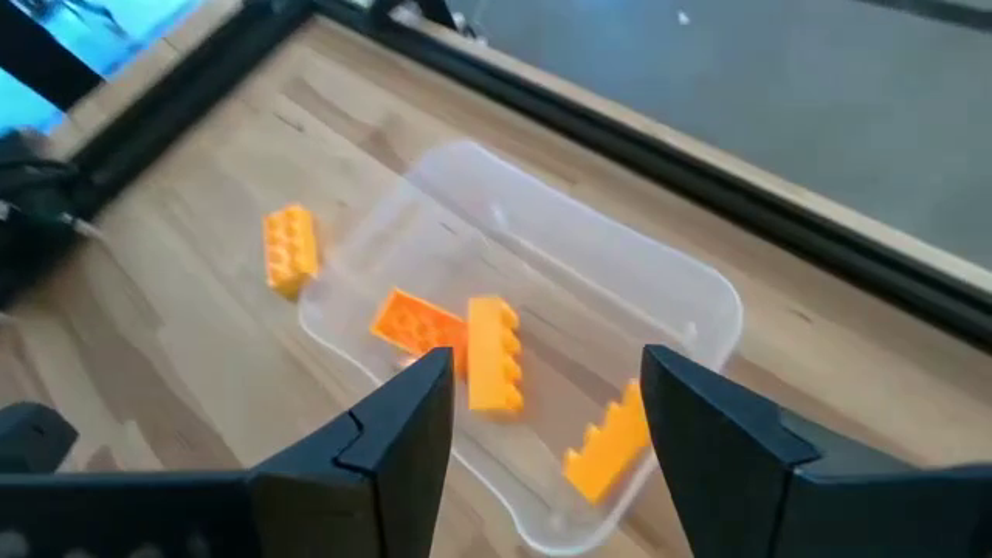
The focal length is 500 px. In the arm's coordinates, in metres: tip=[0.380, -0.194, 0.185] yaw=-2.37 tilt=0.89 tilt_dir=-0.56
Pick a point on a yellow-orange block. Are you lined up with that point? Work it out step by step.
Yellow-orange block: at (614, 442)
Where the gripper would land if lowered straight down: (615, 469)
Gap right in the picture ~ 0.001 m
Gap up in the picture ~ 0.013 m
Picture right, in the arm's axes = (cos(yaw), sin(yaw)) = (cos(-2.37), sin(-2.37)) = (-0.717, -0.697)
Picture up, in the arm's axes = (-sin(yaw), cos(yaw)) = (0.697, -0.717)
Move = gap right * picture right + gap up * picture up = 0.001 * (-0.717, -0.697) + 0.013 * (0.697, -0.717) = (0.008, -0.010) m
Goal = tip + move = (0.380, -0.194) + (0.008, -0.010) = (0.388, -0.204) m
Length of the move = sqrt(0.008**2 + (-0.010)**2) = 0.013 m
Lined up (within 0.02 m)? 0.013 < 0.02, so yes
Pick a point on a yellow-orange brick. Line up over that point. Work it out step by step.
Yellow-orange brick: at (287, 225)
Where the gripper would land if lowered straight down: (615, 469)
Gap right in the picture ~ -0.228 m
Gap up in the picture ~ 0.183 m
Picture right, in the arm's axes = (cos(yaw), sin(yaw)) = (cos(-2.37), sin(-2.37)) = (-0.717, -0.697)
Picture up, in the arm's axes = (-sin(yaw), cos(yaw)) = (0.697, -0.717)
Move = gap right * picture right + gap up * picture up = -0.228 * (-0.717, -0.697) + 0.183 * (0.697, -0.717) = (0.291, 0.028) m
Goal = tip + move = (0.380, -0.194) + (0.291, 0.028) = (0.671, -0.166) m
Length of the move = sqrt(0.291**2 + 0.028**2) = 0.292 m
Lined up already (within 0.02 m)? 0.292 >= 0.02, so no
